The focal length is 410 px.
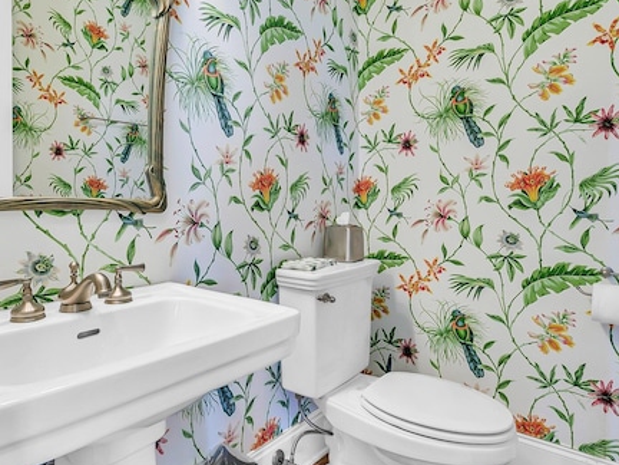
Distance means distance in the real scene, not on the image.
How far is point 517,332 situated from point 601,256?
1.28ft

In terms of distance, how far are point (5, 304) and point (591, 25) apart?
197 centimetres

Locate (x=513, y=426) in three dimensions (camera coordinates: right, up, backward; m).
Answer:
(0.58, -0.56, -1.29)

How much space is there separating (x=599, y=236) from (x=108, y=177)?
1610 millimetres

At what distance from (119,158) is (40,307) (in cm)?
43

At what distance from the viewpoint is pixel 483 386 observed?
1.76m

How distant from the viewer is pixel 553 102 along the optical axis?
1585 mm

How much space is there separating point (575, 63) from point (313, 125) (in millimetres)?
947

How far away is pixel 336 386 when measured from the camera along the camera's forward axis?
156 cm

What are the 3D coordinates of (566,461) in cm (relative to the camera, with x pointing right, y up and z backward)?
(91, -82, -162)

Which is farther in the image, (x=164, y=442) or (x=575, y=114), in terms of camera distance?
(x=575, y=114)

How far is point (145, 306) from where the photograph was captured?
96 centimetres

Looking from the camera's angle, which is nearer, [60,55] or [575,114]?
[60,55]

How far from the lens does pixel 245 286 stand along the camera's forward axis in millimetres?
1436

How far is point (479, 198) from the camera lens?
5.70 ft

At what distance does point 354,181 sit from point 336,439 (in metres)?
1.12

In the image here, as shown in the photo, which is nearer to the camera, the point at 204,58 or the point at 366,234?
the point at 204,58

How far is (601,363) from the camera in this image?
1564mm

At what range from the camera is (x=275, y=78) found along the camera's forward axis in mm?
1537

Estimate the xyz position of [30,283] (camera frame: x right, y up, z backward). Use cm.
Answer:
(-63, -11, -86)

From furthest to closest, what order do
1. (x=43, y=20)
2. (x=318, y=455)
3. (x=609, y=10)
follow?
(x=318, y=455) → (x=609, y=10) → (x=43, y=20)

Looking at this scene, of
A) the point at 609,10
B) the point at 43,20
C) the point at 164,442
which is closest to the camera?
the point at 43,20

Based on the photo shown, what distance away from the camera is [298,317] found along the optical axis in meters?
0.92
